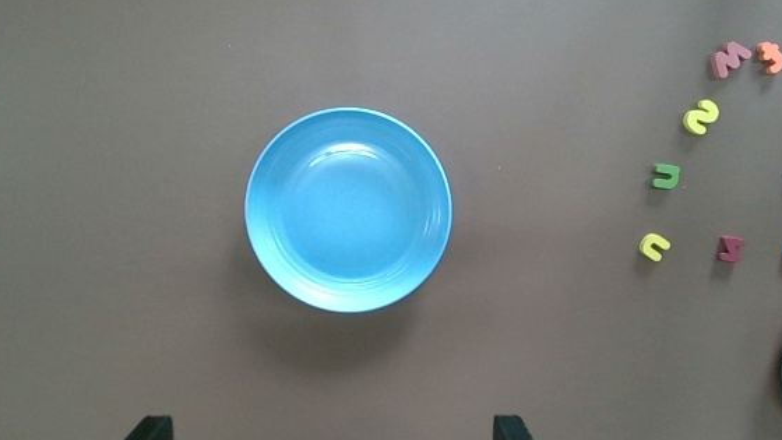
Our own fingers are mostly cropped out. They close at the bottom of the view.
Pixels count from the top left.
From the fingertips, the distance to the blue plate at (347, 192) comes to 0.38 m.
